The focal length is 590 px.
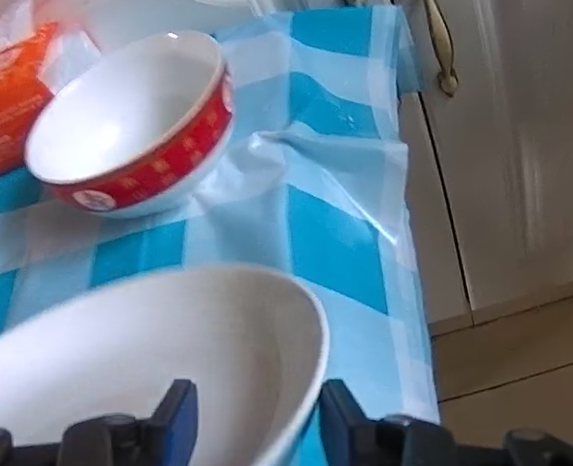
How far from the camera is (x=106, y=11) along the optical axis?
0.41 metres

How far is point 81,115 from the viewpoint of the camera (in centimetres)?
32.5

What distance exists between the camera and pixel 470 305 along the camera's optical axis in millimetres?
740

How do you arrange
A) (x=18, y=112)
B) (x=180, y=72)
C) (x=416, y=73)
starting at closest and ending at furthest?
(x=180, y=72), (x=18, y=112), (x=416, y=73)

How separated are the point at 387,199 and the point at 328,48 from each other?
144 millimetres

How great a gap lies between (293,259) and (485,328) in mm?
646

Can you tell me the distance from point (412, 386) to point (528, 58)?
0.34 m

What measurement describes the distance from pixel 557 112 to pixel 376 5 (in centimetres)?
21.6

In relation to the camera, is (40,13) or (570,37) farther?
(570,37)

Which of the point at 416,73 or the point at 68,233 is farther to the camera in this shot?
the point at 416,73

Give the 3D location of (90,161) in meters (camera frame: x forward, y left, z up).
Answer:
(0.324, 0.111, 0.041)

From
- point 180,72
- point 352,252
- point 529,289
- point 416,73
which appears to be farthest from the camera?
point 529,289

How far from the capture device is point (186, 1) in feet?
1.35

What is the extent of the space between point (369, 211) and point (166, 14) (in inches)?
9.12

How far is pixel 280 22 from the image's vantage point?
1.333 ft

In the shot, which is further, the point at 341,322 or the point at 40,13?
the point at 40,13

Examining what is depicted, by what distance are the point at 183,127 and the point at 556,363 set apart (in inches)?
26.99

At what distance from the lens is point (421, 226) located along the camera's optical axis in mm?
618

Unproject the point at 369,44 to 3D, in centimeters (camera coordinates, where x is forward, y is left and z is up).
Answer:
(39.9, -5.9, 13.2)

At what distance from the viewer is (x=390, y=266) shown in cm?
29.4

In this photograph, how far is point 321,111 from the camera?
1.079 feet

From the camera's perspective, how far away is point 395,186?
12.04 inches

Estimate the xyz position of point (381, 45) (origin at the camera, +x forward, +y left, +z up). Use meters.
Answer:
(0.400, -0.068, 0.132)
